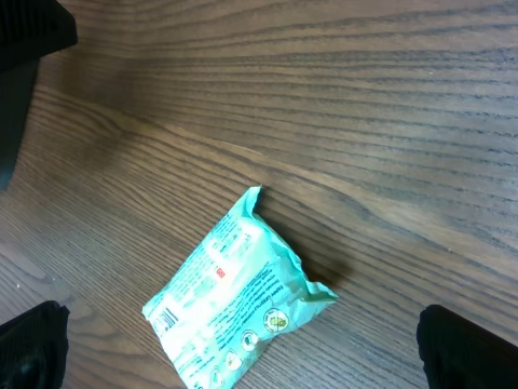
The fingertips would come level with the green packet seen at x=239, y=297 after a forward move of 0.07 m.
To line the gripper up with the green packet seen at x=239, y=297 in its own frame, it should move 0.01 m to the left and 0.05 m down.
